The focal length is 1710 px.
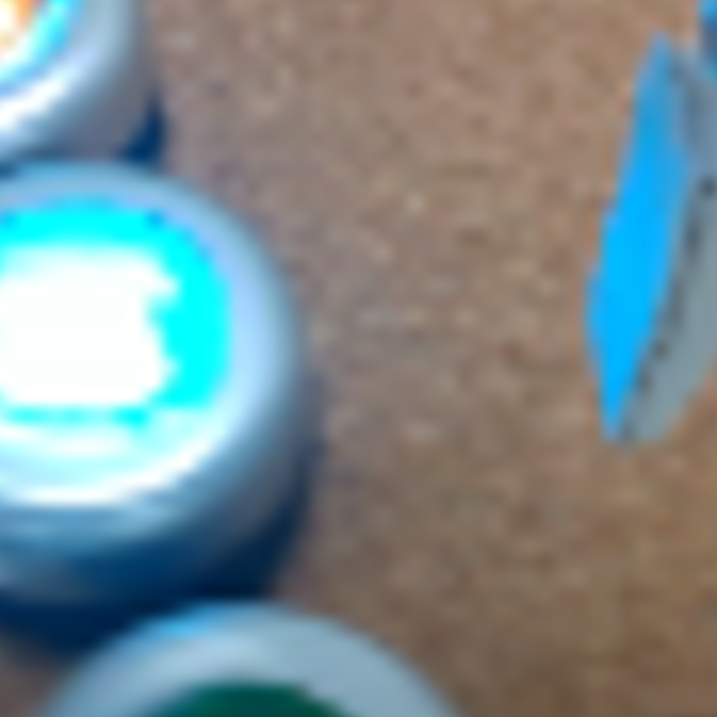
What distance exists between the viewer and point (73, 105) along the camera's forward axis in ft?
0.932

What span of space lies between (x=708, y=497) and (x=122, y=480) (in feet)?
0.319

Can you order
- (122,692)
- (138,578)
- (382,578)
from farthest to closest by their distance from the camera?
(382,578)
(138,578)
(122,692)

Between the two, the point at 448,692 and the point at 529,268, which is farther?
the point at 529,268

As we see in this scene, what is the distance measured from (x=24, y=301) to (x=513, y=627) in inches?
3.56

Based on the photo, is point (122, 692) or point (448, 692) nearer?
point (122, 692)

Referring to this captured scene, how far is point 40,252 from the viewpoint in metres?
0.255

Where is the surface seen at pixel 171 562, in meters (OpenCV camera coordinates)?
(-0.028, 0.030, 0.252)

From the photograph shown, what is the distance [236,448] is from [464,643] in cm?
5.0

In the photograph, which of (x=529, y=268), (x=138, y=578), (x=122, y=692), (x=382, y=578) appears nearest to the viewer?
(x=122, y=692)

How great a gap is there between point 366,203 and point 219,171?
0.094 ft

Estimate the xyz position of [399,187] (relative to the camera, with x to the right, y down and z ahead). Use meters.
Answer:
(0.007, -0.032, 0.316)

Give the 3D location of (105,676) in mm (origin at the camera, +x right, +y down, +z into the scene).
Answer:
(-34, 43, 231)

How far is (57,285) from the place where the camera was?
0.828ft

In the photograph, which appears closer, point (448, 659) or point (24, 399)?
point (24, 399)

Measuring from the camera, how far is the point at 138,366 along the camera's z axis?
0.247 metres

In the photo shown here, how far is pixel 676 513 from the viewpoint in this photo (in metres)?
0.279

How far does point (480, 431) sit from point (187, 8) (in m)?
0.113

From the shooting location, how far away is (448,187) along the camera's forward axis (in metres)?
0.315

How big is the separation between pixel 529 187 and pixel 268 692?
0.125 m

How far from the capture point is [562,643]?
0.877ft

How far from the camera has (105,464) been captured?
0.793ft

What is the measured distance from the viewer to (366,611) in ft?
0.887
